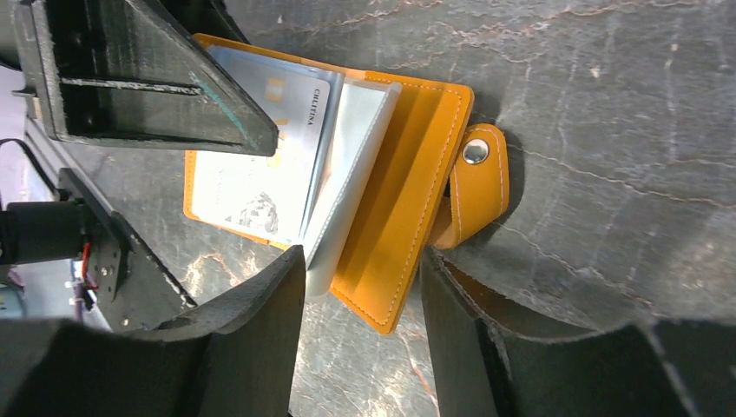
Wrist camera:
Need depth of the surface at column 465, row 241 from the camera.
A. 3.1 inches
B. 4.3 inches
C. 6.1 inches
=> C. 6.1 inches
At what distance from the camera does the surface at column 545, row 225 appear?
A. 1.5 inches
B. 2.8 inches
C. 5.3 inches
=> C. 5.3 inches
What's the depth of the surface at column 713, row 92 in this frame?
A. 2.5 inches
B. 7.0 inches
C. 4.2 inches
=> C. 4.2 inches
